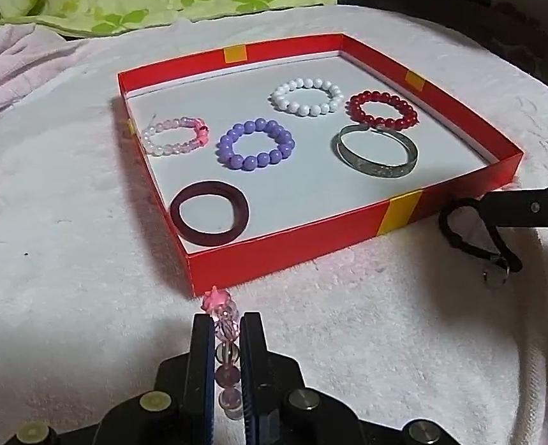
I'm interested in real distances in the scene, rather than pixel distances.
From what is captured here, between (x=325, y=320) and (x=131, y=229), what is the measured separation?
13.6cm

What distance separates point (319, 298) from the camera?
0.20 m

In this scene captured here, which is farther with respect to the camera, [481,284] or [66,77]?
[66,77]

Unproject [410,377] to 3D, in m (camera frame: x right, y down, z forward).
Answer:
(0.068, 0.074, 0.172)

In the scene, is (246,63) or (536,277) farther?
(246,63)

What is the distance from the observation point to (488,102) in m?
0.39

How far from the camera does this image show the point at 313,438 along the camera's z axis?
0.07 metres

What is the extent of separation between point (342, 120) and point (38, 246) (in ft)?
0.83

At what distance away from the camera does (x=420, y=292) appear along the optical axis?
206 millimetres

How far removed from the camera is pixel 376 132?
30.9 cm

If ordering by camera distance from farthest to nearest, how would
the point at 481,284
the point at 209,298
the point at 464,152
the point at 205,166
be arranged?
the point at 464,152
the point at 205,166
the point at 481,284
the point at 209,298

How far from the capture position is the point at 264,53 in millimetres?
403

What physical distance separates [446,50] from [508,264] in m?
0.43

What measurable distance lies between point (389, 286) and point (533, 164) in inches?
8.58

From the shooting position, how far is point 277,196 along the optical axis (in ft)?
0.82

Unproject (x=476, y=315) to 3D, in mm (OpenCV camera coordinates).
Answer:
(115, 51, 195)

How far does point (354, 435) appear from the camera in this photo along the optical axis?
68 millimetres

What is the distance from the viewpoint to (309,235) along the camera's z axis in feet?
0.66

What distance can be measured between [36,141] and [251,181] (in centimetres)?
22.2

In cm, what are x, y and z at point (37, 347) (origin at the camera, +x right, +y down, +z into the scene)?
(-12.5, 6.8, 17.5)

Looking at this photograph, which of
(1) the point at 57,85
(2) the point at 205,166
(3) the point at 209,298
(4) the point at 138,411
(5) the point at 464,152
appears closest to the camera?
(4) the point at 138,411

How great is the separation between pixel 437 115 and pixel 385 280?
20.4 centimetres

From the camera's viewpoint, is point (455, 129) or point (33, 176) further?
point (455, 129)
